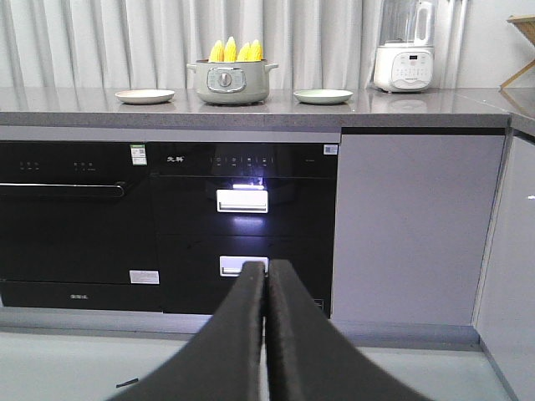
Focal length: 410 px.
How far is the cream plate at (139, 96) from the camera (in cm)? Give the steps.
Physical size ≈ 17.3 cm
Edge pixels: (117, 96), (171, 96)
Size in the image = 171 - 117 = 54 px
Distance from the camera = focal length × physical size / size in the image = 410 × 17.3 / 54 = 131.4 cm
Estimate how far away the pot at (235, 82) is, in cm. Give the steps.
Physical size ≈ 23.4 cm
Edge pixels: (196, 82), (268, 82)
Size in the image = 268 - 196 = 72 px
Distance from the camera = focal length × physical size / size in the image = 410 × 23.4 / 72 = 133.2 cm
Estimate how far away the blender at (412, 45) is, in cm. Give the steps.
Physical size ≈ 19.5 cm
Edge pixels: (379, 44), (433, 46)
Size in the image = √((433 - 379)² + (46 - 44)²) = 54 px
Distance from the camera = focal length × physical size / size in the image = 410 × 19.5 / 54 = 148.1 cm
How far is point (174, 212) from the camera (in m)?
1.35
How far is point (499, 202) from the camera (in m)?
1.23
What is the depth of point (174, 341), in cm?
151.1
